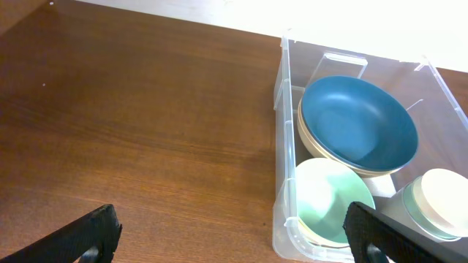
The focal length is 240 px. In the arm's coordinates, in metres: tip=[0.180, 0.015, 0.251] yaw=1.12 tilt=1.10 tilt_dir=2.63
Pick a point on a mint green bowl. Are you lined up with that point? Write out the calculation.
Mint green bowl: pixel (330, 186)
Spot straight below the gripper: below the picture
Offset right in the picture: about 0.180 m
Offset up in the picture: about 0.122 m
Picture right, in the arm's axes = (cos(yaw), sin(yaw)) = (cos(1.12), sin(1.12)) = (0.436, 0.900)
Picture up, in the arm's axes = (-sin(yaw), cos(yaw)) = (-0.900, 0.436)
Move = offset right * picture right + offset up * picture up = 0.180 * (0.436, 0.900) + 0.122 * (-0.900, 0.436) = (-0.031, 0.215) m
Target = tip + move = (0.180, 0.015) + (-0.031, 0.215) = (0.149, 0.230) m
Length of the move = sqrt((-0.031)^2 + 0.215^2) = 0.217 m
Lined up (within 0.02 m)? 0.217 >= 0.02, so no
